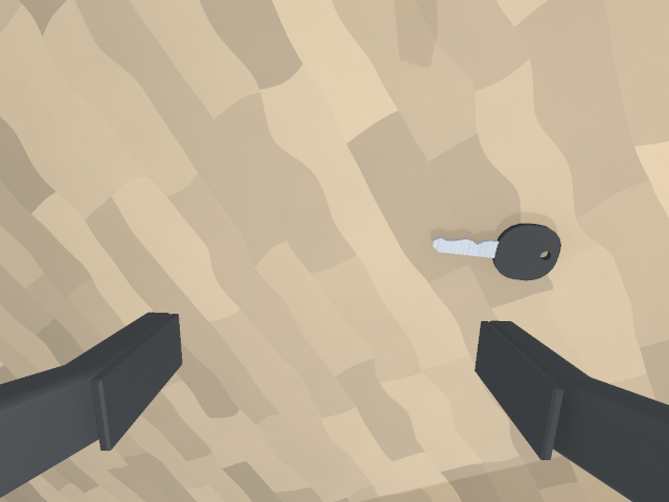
### Which one is farther, camera-wise: the spot at [410, 498] or the key at [511, 250]?
(A) the key at [511, 250]
(B) the spot at [410, 498]
B

### How far does the key at [511, 250] sit from the spot at [630, 142]?
(A) 0.302 m
(B) 0.097 m
(C) 0.055 m
(D) 0.171 m
C

### dist the spot at [324, 344] to the spot at [228, 65]?
(A) 0.136 m
(B) 0.019 m
(C) 0.037 m
(D) 0.071 m
A

### Which one is deeper in the image, the spot at [324, 344] or the spot at [532, 37]?
(A) the spot at [532, 37]
(B) the spot at [324, 344]
B

### From the viewpoint of this shot, is the spot at [630, 142] under 0.058 m away?
(A) Yes
(B) No
B

### Give the depth of the spot at [165, 474] relative to the camera.
(A) 0.402 m
(B) 0.240 m
B

### the depth at the spot at [557, 140]?
(A) 0.058 m
(B) 0.124 m
B

